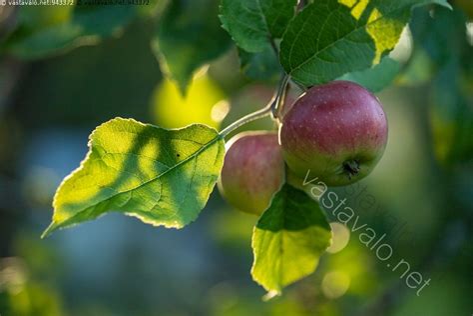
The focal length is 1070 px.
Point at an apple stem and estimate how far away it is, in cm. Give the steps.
Position in the image: (259, 112)
Edges: (224, 137), (288, 79)
Size in pixels = √((288 - 224)² + (137 - 79)²) = 86 px
Actual size ≈ 5.3 cm
Depth = focal length · actual size / size in pixels = 1070 · 5.3 / 86 = 65.9 cm
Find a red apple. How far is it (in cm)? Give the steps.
Position in the image: (334, 133)
Edges: (284, 159), (381, 108)
Size in pixels = √((381 - 284)² + (159 - 108)²) = 110 px
Actual size ≈ 6.2 cm
Depth = focal length · actual size / size in pixels = 1070 · 6.2 / 110 = 60.3 cm
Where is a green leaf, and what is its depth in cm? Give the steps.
Position in the image: (141, 174)
Edges: (55, 196), (223, 154)
Size in pixels = √((223 - 55)² + (196 - 154)²) = 173 px
Actual size ≈ 9.5 cm
Depth = focal length · actual size / size in pixels = 1070 · 9.5 / 173 = 58.8 cm
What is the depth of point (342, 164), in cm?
61.5
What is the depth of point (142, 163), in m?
0.58
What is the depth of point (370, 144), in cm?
60.8
